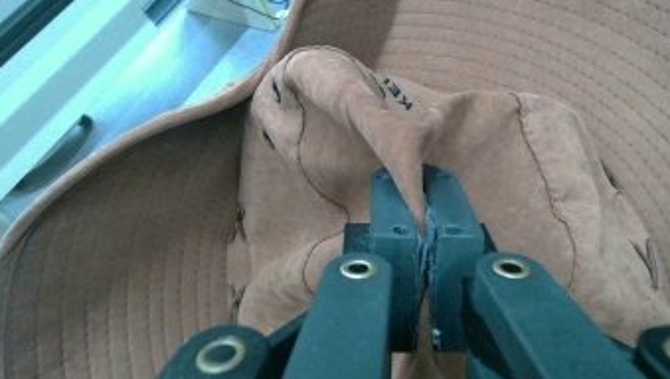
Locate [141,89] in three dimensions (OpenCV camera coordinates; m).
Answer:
(-0.801, -0.416, 1.827)

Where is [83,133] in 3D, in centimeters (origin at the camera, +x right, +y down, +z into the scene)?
(-101.3, -23.0, 180.0)

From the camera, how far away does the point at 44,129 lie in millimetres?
1264

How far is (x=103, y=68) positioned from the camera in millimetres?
1311

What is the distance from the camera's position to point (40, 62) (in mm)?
1179

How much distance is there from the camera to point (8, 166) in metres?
1.235

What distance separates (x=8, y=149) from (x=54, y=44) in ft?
1.015

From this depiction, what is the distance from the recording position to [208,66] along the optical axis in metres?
1.759

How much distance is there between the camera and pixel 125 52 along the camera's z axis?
52.56 inches

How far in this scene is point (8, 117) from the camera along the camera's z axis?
118.1cm

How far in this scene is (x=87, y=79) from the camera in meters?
1.292

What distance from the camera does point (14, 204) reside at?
1729mm

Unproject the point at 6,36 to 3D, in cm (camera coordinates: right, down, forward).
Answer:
(-60.6, -28.5, 82.8)

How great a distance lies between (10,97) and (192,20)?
3.174ft

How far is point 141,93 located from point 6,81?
68.7 centimetres

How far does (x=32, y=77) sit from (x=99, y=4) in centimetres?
26.6
